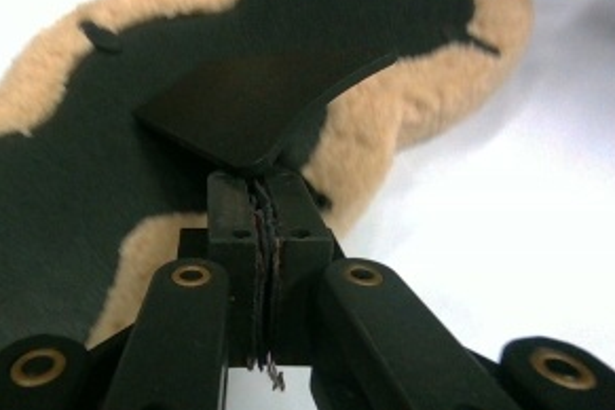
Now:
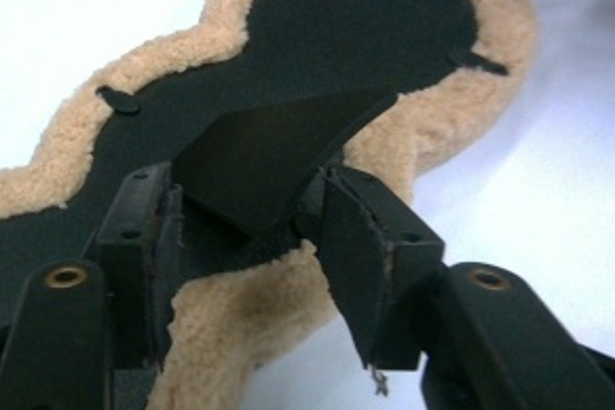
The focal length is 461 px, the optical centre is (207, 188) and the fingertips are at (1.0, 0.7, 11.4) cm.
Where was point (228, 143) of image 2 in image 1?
[212, 86]
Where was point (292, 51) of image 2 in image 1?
[287, 10]
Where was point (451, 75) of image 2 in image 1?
[443, 48]
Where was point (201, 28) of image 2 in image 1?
out of view
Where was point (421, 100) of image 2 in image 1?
[411, 67]
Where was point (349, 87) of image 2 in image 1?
[342, 48]
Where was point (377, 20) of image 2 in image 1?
out of view
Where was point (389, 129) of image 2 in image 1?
[377, 92]
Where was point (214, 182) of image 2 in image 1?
[194, 121]
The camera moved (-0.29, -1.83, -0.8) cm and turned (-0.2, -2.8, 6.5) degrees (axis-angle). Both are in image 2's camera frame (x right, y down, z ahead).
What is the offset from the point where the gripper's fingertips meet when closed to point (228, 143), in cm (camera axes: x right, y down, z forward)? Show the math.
In image 1: (212, 86)
Lens distortion: small
With the camera's turn undone = (212, 86) rotated by (0.2, 2.8, -6.5) degrees = (223, 83)
Disparity in y = 83 - 143 = -60 px
Pixels from centre = 83 - 188 = -105 px
Depth = (focal length * move down - pixels from centre * move ahead) / disparity = (461 * (-1.83) - (-105) * (-0.8)) / (-60) = (-843.63 - 84) / (-60) = -927.63 / (-60) = 15.5 cm
Right of the camera = (x - centre x) * depth / focal length = (228 - 207) * 15.5 / 461 = 0.7 cm
Down from the camera = (y - centre y) * depth / focal length = (143 - 188) * 15.5 / 461 = -1.5 cm
Offset = (right, down, depth) - fingertips = (0.7, -1.5, 15.5) - (1.0, 0.7, 11.4) = (-0.3, -2.2, 4.1) cm
Between the fingers? no
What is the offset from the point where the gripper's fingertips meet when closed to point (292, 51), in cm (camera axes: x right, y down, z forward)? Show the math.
In image 1: (287, 10)
Lens distortion: small
With the camera's turn undone = (287, 10) rotated by (0.2, 2.8, -6.5) degrees = (289, -3)
Disparity in y = -3 - 51 = -54 px
Pixels from centre = -3 - 188 = -191 px
Depth = (focal length * move down - pixels from centre * move ahead) / disparity = (461 * (-1.83) - (-191) * (-0.8)) / (-54) = (-843.63 - 152.8) / (-54) = -996.43 / (-54) = 18.5 cm
Right of the camera = (x - centre x) * depth / focal length = (292 - 207) * 18.5 / 461 = 3.4 cm
Down from the camera = (y - centre y) * depth / focal length = (51 - 188) * 18.5 / 461 = -5.5 cm
Offset = (right, down, depth) - fingertips = (3.4, -5.5, 18.5) - (1.0, 0.7, 11.4) = (2.4, -6.2, 7.1) cm
Between the fingers? no
